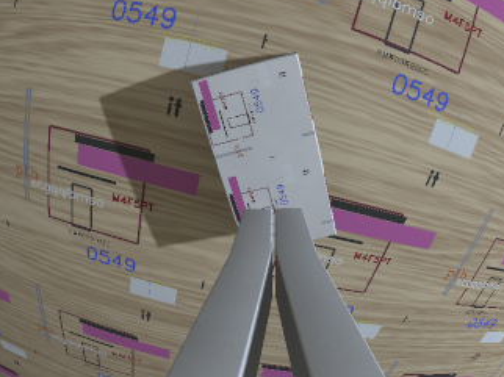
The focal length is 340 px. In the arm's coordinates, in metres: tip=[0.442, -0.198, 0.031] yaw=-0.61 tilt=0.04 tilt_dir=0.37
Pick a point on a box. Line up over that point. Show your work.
Box: at (265, 140)
Going straight down, the gripper lands at: (269, 167)
Error right in the image ~ -0.002 m
Error up in the image ~ 0.015 m
Image right, in the arm's axes = (cos(yaw), sin(yaw)) = (cos(-0.61), sin(-0.61)) = (0.820, -0.573)
Image up, in the arm's axes = (-sin(yaw), cos(yaw)) = (0.573, 0.820)
Move = error right * image right + error up * image up = -0.002 * (0.820, -0.573) + 0.015 * (0.573, 0.820) = (0.007, 0.013) m
New position = tip + move = (0.442, -0.198) + (0.007, 0.013) = (0.449, -0.185) m
Distance to move = sqrt(0.007**2 + 0.013**2) = 0.015 m
Lined up before the move (within 0.02 m)? 0.015 < 0.02, so yes
